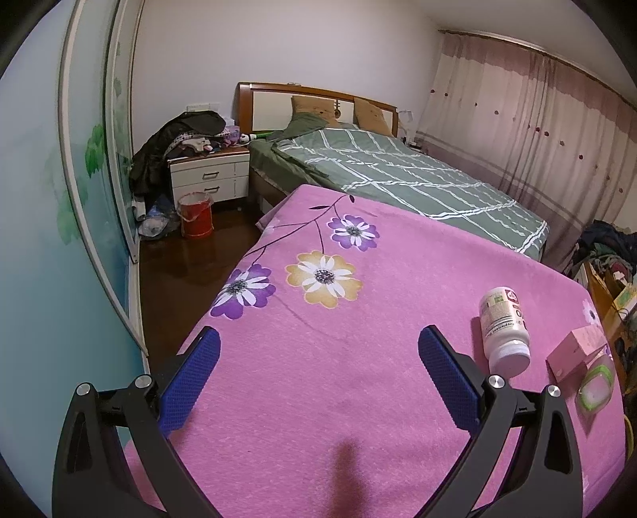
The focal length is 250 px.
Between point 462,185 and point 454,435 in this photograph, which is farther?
point 462,185

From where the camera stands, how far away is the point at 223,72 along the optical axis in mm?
1406

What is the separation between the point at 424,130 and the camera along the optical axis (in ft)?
9.18

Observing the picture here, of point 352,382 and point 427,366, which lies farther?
point 352,382

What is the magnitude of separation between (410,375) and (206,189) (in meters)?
1.73

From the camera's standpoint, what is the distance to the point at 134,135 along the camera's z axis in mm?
1307

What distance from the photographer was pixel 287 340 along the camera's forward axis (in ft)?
0.58

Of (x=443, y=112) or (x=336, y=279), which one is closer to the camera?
(x=336, y=279)

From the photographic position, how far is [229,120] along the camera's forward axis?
1.64 m

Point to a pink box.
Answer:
(577, 351)

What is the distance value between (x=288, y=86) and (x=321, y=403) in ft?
7.46

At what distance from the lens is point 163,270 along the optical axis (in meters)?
1.23

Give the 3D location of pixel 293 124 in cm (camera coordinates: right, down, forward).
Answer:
(-17.7, -106.7, 168.7)

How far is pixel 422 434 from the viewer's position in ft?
0.41

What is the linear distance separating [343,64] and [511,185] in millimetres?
2272

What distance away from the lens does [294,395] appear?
0.14 meters

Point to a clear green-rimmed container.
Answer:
(595,387)

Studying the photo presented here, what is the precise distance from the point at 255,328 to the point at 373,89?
9.474ft

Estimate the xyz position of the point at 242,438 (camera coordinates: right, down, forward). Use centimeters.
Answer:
(-4.4, 10.4, 11.3)

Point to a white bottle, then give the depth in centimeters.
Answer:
[504,331], 15.7 centimeters
